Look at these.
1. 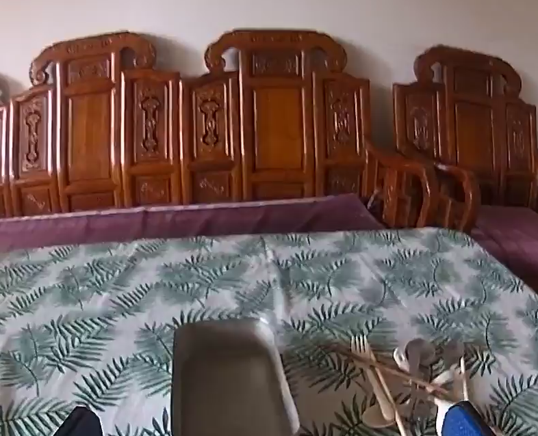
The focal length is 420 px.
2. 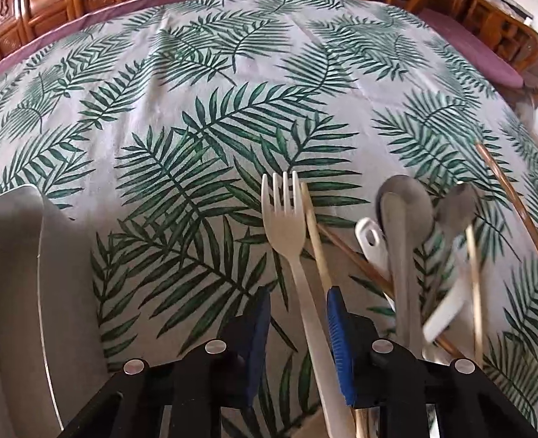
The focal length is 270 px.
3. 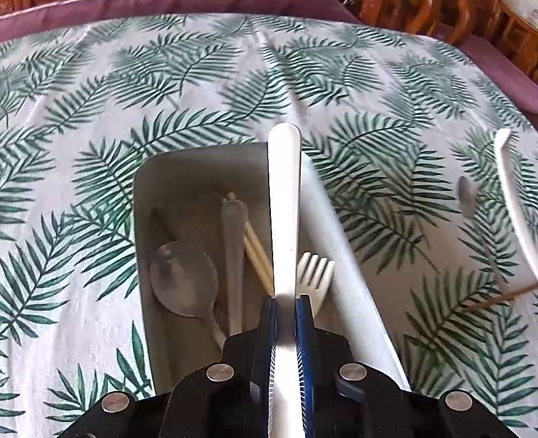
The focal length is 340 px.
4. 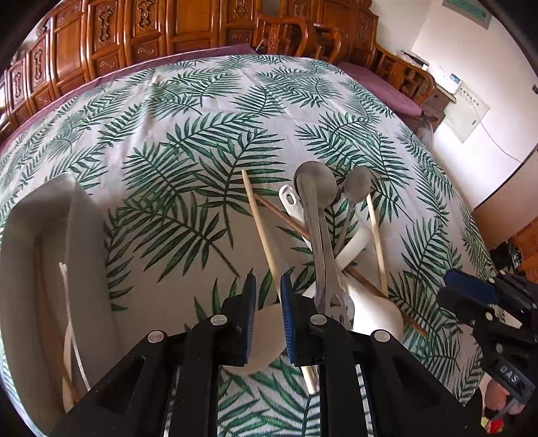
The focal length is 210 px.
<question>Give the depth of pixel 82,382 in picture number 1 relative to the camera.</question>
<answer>Roughly 0.47 m.</answer>
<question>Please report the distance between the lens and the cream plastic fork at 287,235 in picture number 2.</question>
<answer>Roughly 0.16 m.</answer>
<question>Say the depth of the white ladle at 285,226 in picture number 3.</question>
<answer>Roughly 0.13 m.</answer>
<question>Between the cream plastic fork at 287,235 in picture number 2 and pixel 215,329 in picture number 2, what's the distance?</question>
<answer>Roughly 0.07 m.</answer>
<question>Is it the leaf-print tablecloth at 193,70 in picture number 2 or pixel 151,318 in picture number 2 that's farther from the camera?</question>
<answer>The leaf-print tablecloth at 193,70 in picture number 2.</answer>
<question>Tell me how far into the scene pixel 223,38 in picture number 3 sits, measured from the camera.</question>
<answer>Roughly 0.45 m.</answer>
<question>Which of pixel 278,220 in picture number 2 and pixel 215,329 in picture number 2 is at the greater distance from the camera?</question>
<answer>Pixel 278,220 in picture number 2.</answer>
